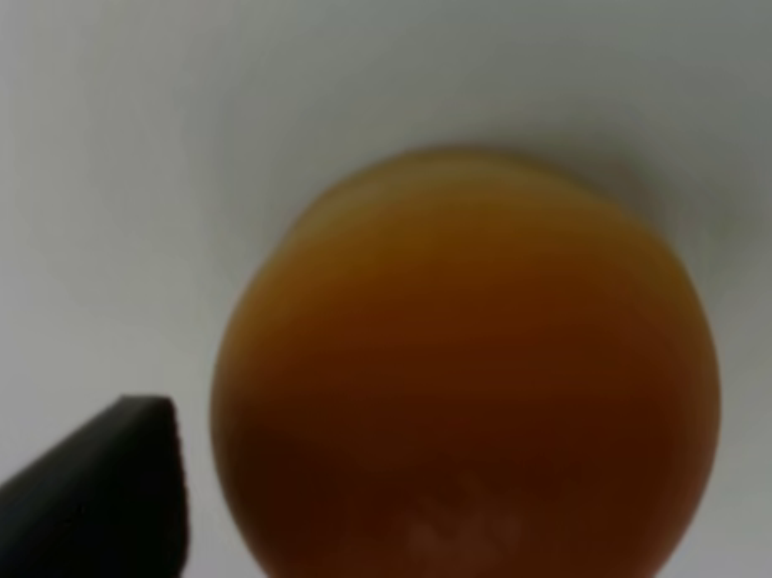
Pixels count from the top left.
Please report the distance between the lens and the peach near (x=465, y=361). Answer in cm. Write numbers in words.
=> Twelve centimetres
left or right to line up w/ the peach near (x=465, y=361)?
=> Left
